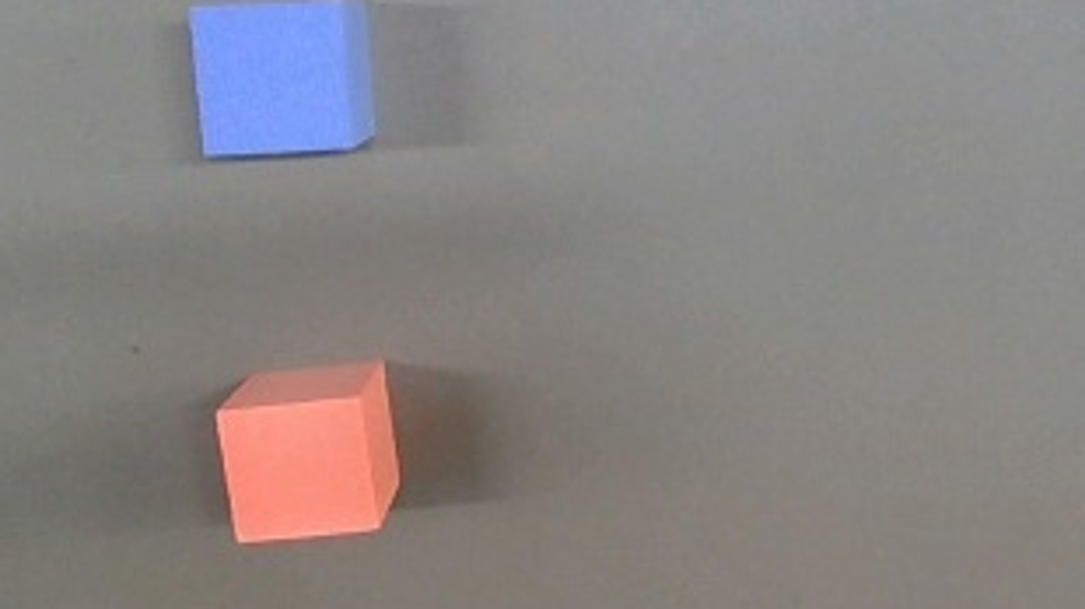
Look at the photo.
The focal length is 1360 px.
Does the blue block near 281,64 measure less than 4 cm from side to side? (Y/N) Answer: N
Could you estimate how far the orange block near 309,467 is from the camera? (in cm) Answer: About 57.5 cm
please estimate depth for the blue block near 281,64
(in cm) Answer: About 54.2 cm
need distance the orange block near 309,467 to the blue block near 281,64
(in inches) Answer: About 6.7 in
